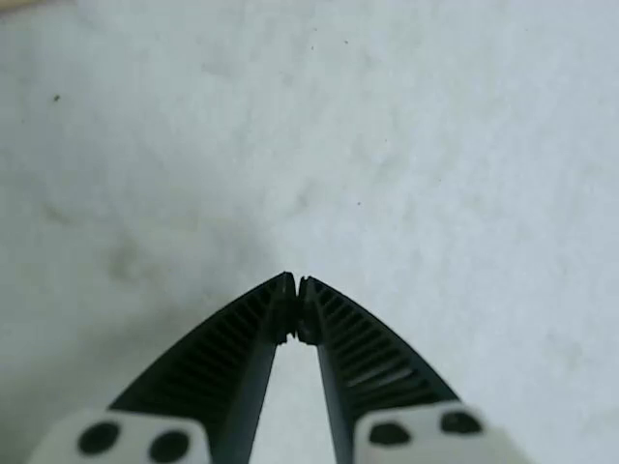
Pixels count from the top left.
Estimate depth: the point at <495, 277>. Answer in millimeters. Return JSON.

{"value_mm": 184}

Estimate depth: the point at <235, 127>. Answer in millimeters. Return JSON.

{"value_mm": 148}

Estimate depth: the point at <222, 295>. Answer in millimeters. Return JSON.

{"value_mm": 142}

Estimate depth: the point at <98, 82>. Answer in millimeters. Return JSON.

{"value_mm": 133}

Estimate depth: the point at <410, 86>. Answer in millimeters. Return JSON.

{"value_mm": 175}

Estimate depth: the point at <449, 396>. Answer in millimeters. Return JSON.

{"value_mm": 87}

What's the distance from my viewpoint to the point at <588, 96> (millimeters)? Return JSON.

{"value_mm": 214}

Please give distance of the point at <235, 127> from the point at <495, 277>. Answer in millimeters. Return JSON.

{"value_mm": 122}

